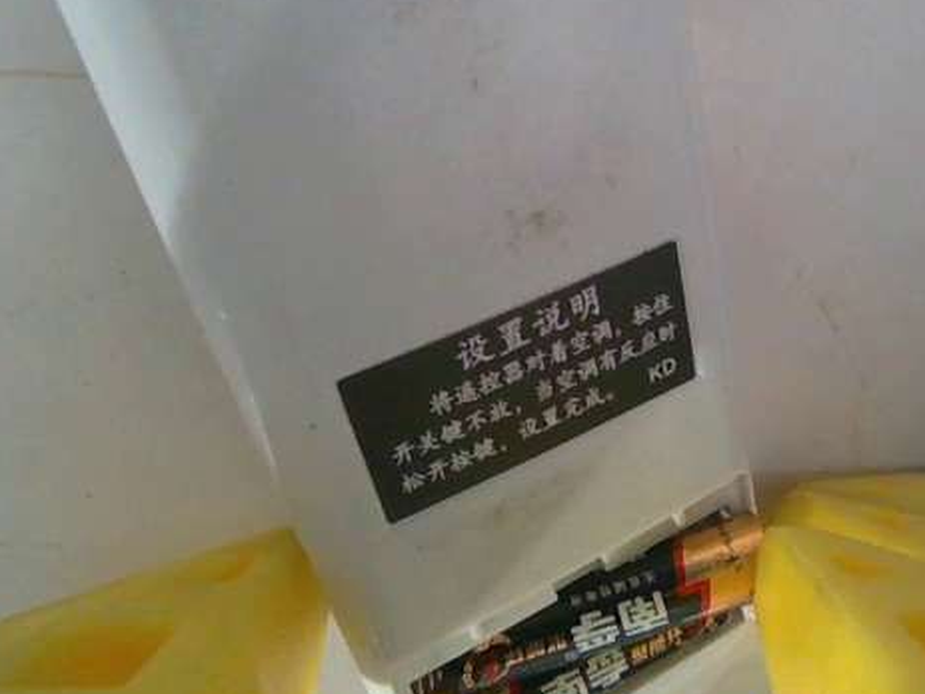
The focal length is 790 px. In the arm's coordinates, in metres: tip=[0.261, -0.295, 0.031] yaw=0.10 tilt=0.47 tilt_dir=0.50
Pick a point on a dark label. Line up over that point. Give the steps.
Dark label: at (470, 405)
Going straight down, the gripper lands at: (539, 565)
Offset right in the picture ≈ -0.010 m
Offset up in the picture ≈ 0.025 m
Picture right, in the arm's axes = (cos(yaw), sin(yaw)) = (cos(0.10), sin(0.10)) = (0.995, 0.100)
Picture up, in the arm's axes = (-sin(yaw), cos(yaw)) = (-0.100, 0.995)
Move = offset right · picture right + offset up · picture up = -0.010 · (0.995, 0.100) + 0.025 · (-0.100, 0.995) = (-0.012, 0.024) m
Target = tip + move = (0.261, -0.295) + (-0.012, 0.024) = (0.249, -0.271) m
Length of the move = √((-0.012)² + 0.024²) = 0.027 m
Lined up before moving (within 0.02 m)? 0.027 ≥ 0.02, so no
